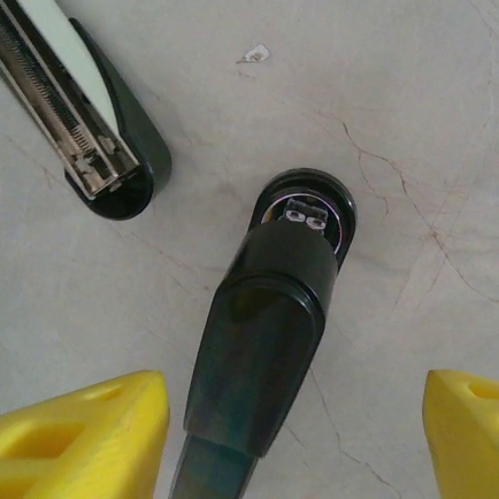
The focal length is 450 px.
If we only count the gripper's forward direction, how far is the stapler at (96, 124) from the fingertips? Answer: 7.0 cm
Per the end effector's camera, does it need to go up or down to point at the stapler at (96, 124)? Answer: up
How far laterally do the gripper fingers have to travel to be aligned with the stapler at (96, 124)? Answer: 6.1 cm left
